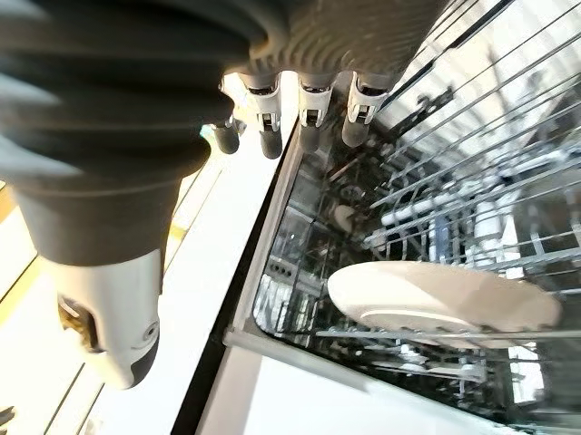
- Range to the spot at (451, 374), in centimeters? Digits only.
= 28.8
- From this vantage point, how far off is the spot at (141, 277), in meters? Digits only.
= 0.067
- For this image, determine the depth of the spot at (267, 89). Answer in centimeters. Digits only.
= 12.7
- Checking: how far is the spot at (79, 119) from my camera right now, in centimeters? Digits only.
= 4.5
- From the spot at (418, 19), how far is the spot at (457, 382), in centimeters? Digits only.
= 53.9
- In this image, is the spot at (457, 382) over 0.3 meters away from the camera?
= Yes.
